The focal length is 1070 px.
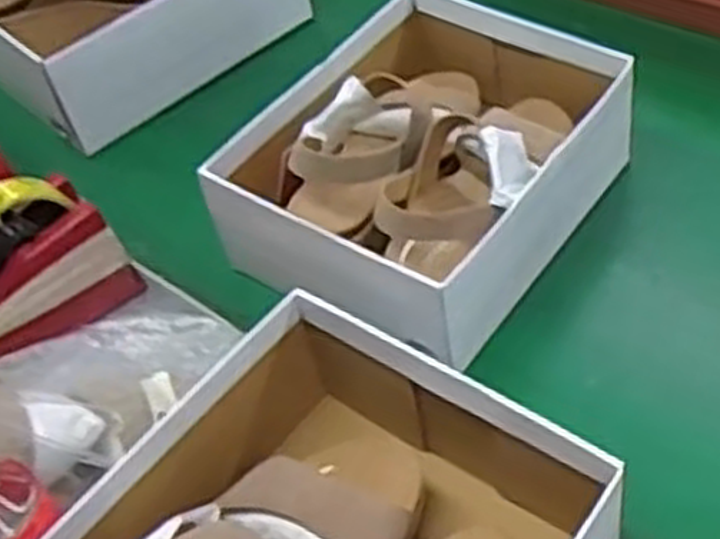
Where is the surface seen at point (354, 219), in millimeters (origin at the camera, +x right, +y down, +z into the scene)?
(-2, -35, 755)

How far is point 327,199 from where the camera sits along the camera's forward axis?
768 mm

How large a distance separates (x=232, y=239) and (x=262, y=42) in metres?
0.329

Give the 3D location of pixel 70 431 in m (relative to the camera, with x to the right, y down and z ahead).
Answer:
(-0.165, 0.093, 0.658)

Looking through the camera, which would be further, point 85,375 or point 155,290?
point 155,290

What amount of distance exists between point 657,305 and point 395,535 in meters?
0.288

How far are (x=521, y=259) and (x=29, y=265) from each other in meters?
0.342

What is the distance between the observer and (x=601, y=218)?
0.862 m

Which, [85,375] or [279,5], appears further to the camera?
[279,5]

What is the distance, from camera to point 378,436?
664mm

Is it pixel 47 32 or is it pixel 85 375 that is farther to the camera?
pixel 47 32

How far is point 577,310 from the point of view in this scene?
0.790 metres

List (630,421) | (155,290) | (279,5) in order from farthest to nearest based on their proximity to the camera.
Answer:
(279,5), (155,290), (630,421)

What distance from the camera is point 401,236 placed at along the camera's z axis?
0.731 m

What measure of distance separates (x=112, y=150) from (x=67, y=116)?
6.6cm

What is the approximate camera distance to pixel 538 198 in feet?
2.411

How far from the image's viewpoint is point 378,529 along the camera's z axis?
2.030 feet

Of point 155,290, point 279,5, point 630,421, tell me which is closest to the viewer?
point 630,421

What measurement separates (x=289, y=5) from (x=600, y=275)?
0.435 meters

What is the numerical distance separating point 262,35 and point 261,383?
0.475 meters

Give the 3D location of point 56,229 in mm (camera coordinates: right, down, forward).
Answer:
(-207, -29, 781)

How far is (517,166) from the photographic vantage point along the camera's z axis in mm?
725

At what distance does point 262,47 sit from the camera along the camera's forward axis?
3.467ft
